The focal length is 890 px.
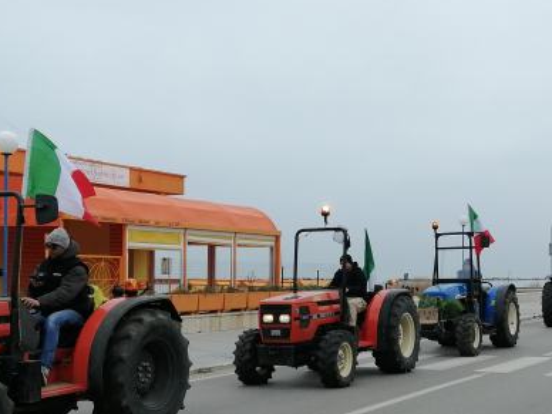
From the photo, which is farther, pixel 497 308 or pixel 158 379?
pixel 497 308

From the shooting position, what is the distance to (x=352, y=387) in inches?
479

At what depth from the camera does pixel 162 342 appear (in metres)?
9.00

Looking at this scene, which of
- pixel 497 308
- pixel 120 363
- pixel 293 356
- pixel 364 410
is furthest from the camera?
pixel 497 308

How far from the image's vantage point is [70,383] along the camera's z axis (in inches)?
325

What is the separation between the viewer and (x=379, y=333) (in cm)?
1326

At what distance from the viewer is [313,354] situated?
12220mm

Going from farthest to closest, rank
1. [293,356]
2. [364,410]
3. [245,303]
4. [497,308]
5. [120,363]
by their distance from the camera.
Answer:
1. [245,303]
2. [497,308]
3. [293,356]
4. [364,410]
5. [120,363]

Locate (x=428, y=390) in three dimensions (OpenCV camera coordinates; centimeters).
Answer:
(208, 249, 1182)

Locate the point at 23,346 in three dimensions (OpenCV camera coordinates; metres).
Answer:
(-2.12, 1.18, 7.60)

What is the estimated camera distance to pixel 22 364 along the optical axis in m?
7.57

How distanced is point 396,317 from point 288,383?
202 centimetres

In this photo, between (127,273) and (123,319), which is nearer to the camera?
(123,319)

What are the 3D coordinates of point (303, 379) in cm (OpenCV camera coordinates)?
(42, 263, 1341)

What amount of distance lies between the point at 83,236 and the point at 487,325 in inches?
581

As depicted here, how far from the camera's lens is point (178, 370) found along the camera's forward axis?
9.22 metres

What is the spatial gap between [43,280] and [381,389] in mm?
5360

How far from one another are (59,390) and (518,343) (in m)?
13.4

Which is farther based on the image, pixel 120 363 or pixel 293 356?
pixel 293 356

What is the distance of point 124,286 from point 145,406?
1324 mm

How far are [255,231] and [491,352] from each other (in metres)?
14.6

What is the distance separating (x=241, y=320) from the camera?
2288 cm

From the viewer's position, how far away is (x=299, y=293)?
1337cm
